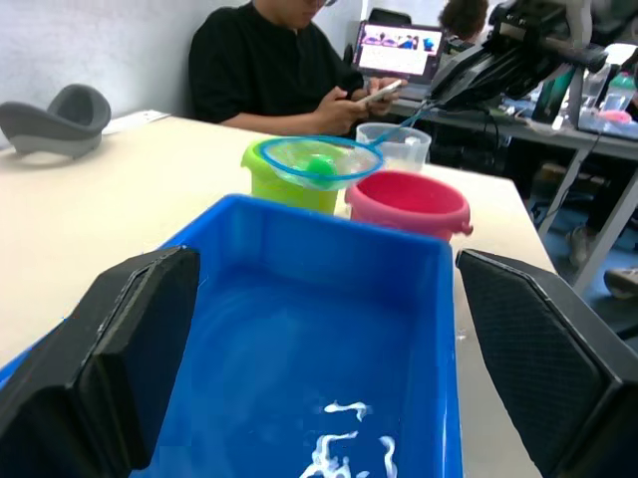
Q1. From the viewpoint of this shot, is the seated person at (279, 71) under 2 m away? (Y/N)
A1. Y

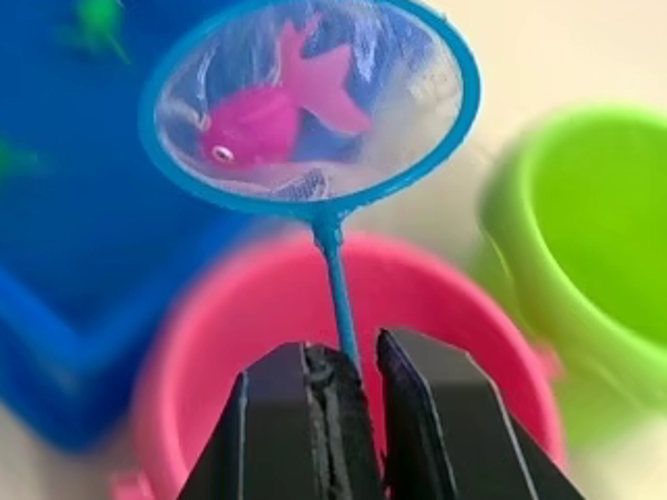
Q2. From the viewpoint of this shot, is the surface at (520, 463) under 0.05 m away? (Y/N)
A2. N

